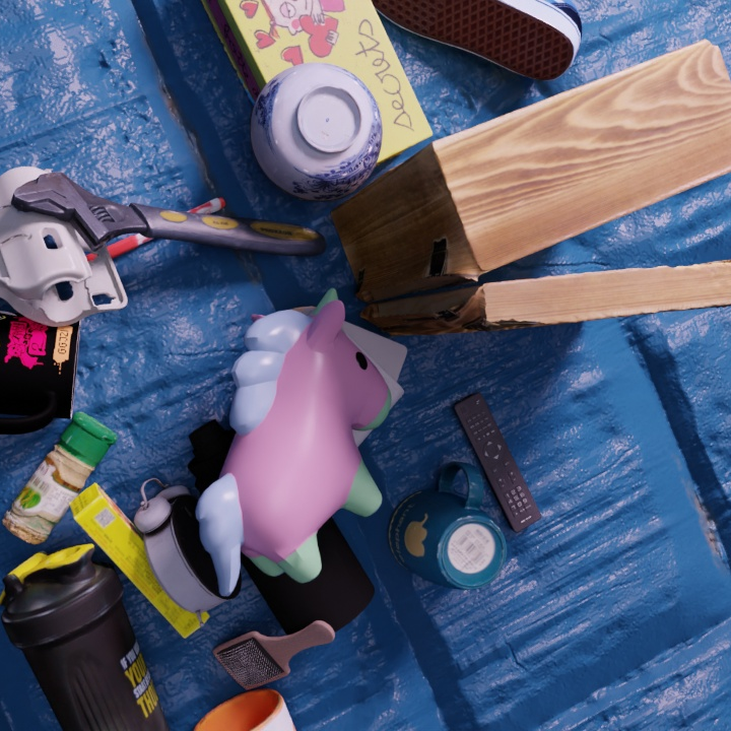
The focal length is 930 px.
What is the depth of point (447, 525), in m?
0.783
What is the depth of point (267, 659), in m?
0.776
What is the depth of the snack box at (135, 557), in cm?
77.4
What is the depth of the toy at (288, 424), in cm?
70.6
